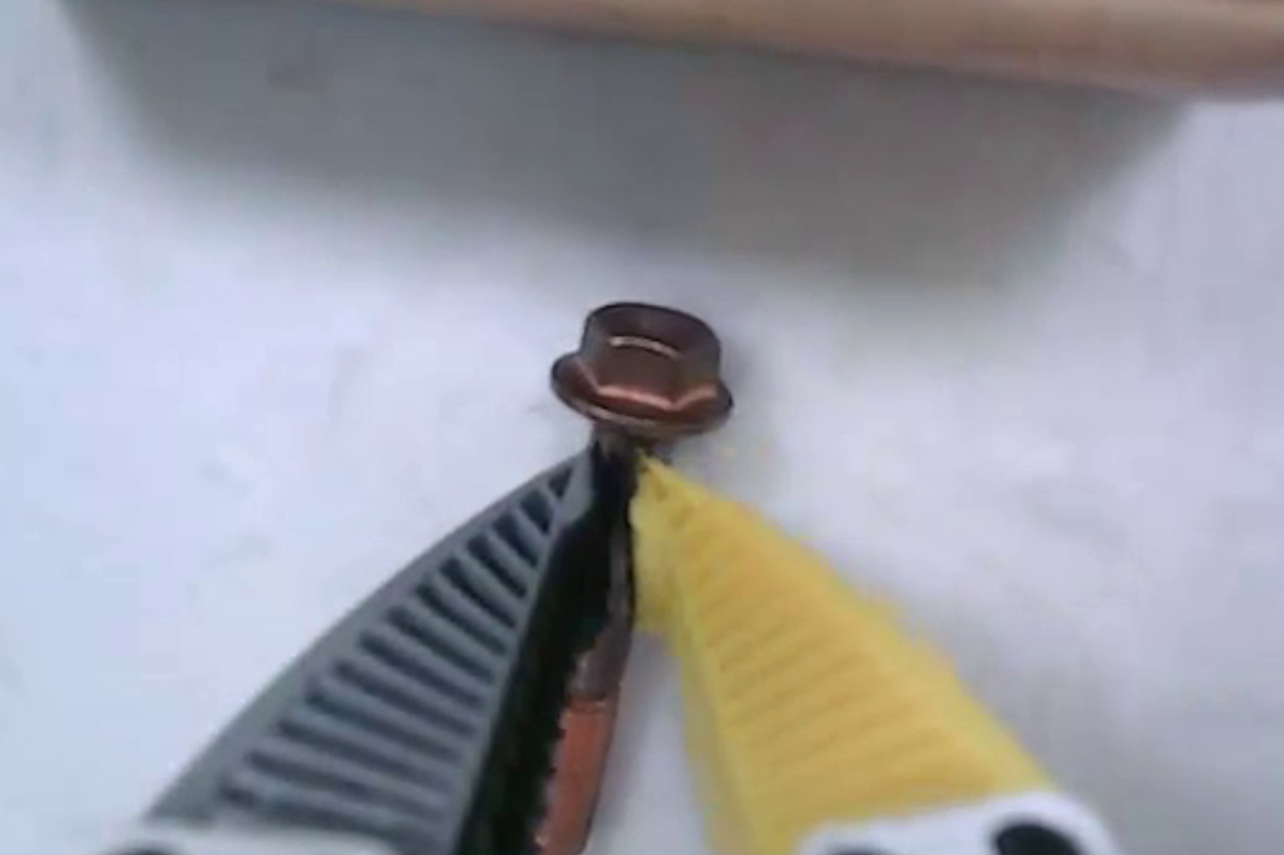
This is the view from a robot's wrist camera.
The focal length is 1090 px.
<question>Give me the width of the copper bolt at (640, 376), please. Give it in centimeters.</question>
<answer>1.8</answer>
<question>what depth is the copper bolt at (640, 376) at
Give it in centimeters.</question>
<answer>11.5</answer>
